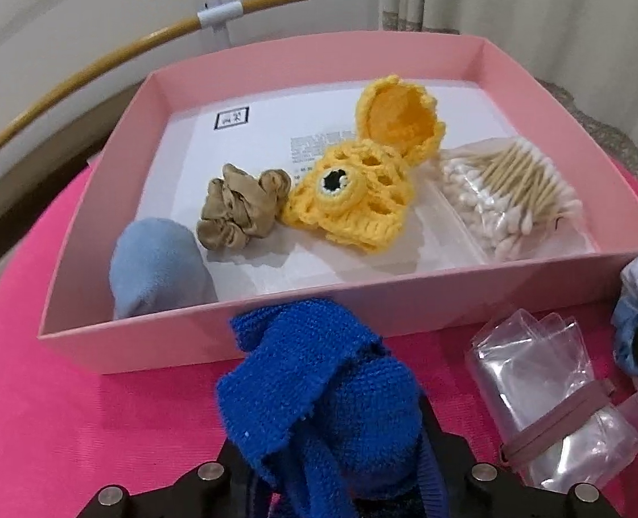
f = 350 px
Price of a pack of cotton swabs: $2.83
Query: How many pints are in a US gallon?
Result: 8 pints
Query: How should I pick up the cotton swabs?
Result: Gently, by their bag, keeping it upright.
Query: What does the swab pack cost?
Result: $2.83
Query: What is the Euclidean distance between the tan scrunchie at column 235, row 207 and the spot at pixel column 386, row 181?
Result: My estimate is 8.1 centimetres.
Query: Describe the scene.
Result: A shallow pink box sits on a bright pink cloth, holding a tan scrunchie, a yellow crocheted item with an eye, a bag of cotton swabs and a light blue fabric item. In front of it, the gripper holds a bright blue cloth. A bundle of clear plastic lies to the right.
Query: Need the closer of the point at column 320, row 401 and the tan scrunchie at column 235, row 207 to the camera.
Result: The point at column 320, row 401.
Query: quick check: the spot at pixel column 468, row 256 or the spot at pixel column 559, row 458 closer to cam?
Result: The spot at pixel column 559, row 458 sits closer.
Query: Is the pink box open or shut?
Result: Open.
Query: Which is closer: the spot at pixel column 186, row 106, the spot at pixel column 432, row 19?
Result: The spot at pixel column 186, row 106 is closer to the camera.
